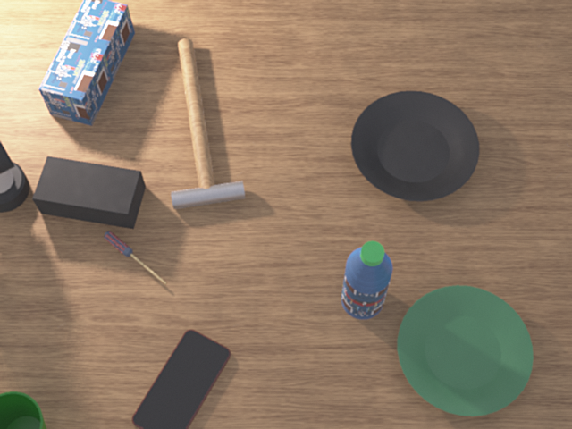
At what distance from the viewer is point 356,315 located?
1232 millimetres

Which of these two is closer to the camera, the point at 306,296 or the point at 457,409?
the point at 457,409

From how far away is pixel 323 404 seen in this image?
3.896 feet

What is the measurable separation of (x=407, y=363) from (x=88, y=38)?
2.318ft

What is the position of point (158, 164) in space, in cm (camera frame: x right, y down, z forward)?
(-20.1, -8.0, 135.5)

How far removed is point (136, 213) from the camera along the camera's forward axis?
4.279ft

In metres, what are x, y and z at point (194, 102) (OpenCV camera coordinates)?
(-0.146, -0.179, 1.375)

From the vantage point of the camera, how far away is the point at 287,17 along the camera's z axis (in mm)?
1480

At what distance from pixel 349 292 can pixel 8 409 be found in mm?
484

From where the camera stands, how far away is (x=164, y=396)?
1185mm

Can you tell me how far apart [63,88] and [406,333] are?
2.100 feet

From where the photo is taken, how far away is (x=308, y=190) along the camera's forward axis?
1.333 metres

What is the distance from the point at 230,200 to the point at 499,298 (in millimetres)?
424

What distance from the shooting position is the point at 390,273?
1136 mm

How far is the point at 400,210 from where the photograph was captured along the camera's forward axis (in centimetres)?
131.7

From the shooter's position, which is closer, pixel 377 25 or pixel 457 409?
pixel 457 409

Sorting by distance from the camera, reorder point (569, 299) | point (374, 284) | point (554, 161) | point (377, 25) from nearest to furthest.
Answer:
1. point (374, 284)
2. point (569, 299)
3. point (554, 161)
4. point (377, 25)

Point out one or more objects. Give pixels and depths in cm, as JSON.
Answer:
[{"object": "box", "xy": [88, 61], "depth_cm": 135.1}, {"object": "phone", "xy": [182, 383], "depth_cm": 119.3}]
